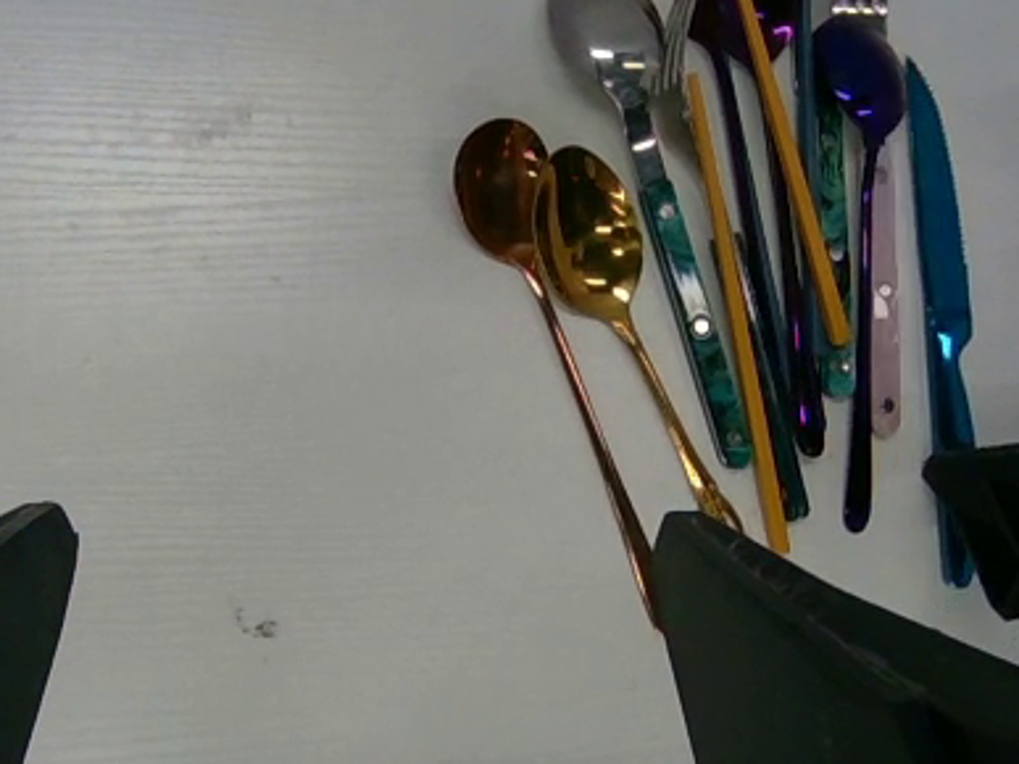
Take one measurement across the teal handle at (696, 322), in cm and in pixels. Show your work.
Physical span ≈ 14.4 cm
Edge pixels: (627, 107), (742, 466)
Span in pixels = √((742 − 627)² + (466 − 107)²) = 377 px
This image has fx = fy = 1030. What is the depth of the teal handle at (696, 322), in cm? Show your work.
Distance from the camera = focal length × physical span / span in pixels = 1030 × 14.4 / 377 = 39.3 cm
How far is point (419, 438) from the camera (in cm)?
38.9
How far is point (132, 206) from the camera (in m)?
0.379
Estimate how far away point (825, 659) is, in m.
0.092
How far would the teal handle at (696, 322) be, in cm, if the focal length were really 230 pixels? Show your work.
Distance from the camera = focal length × physical span / span in pixels = 230 × 14.4 / 377 = 8.8 cm
